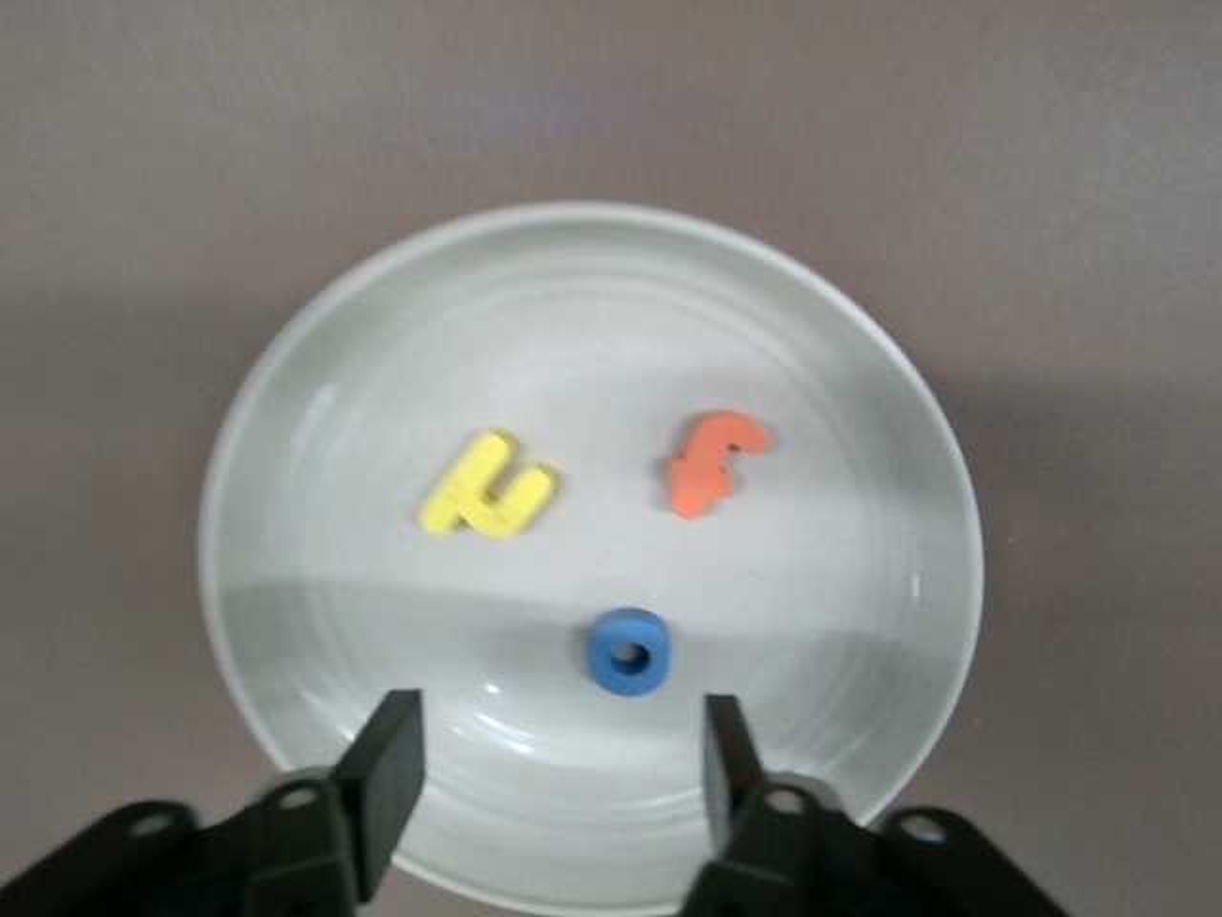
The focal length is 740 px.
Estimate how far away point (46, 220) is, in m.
0.192
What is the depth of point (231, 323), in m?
0.198
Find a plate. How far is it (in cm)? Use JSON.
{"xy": [308, 411], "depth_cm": 18.7}
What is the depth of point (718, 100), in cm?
17.7
